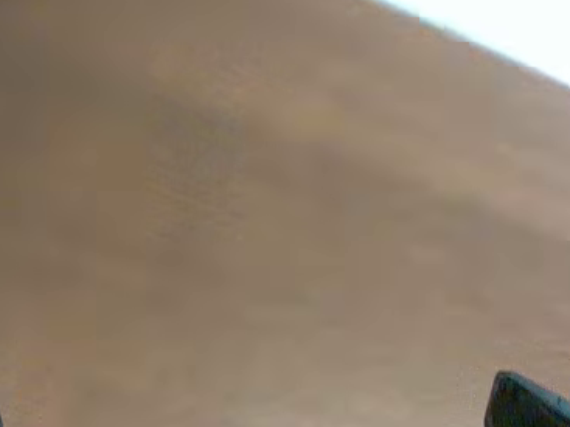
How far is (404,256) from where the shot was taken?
1.130ft

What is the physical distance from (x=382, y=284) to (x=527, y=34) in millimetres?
257

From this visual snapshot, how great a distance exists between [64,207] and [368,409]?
0.217m

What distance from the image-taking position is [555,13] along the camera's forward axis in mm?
408

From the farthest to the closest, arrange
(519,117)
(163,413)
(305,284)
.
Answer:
(519,117), (305,284), (163,413)

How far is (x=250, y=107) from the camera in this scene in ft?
1.075

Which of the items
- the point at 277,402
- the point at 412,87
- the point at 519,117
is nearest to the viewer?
the point at 277,402

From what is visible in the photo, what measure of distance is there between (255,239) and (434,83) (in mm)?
190

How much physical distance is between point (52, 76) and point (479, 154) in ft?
0.986

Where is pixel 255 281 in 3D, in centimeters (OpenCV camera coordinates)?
(-1.8, 4.1, 30.3)

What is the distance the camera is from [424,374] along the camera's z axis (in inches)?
12.99

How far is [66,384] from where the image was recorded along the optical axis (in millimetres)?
252

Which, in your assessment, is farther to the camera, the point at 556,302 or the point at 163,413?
the point at 556,302

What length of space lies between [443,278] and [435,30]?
0.632ft

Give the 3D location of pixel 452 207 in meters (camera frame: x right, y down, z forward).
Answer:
(0.118, -0.004, 0.368)

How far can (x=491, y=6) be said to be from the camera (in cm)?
41.4

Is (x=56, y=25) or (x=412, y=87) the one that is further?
(x=412, y=87)

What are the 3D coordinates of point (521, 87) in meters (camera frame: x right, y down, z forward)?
(0.188, -0.101, 0.420)

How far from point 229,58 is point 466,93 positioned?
18.8 centimetres

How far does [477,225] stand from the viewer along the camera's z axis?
372mm

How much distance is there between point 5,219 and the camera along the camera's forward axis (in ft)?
0.849

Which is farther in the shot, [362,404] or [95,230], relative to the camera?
[362,404]

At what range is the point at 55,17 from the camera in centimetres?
29.4
